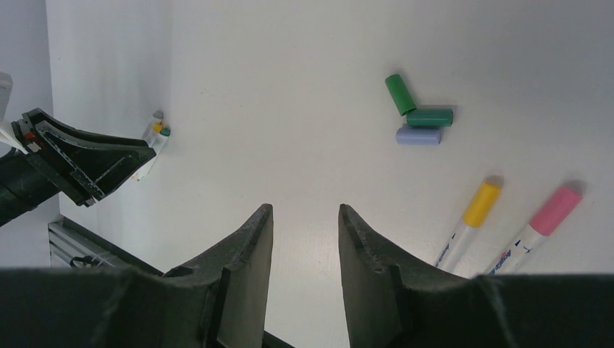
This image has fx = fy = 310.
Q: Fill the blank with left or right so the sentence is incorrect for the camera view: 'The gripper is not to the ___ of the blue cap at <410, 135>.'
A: left
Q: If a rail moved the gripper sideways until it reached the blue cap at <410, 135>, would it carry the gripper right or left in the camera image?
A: right
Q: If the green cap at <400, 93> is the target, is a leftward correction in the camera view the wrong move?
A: yes
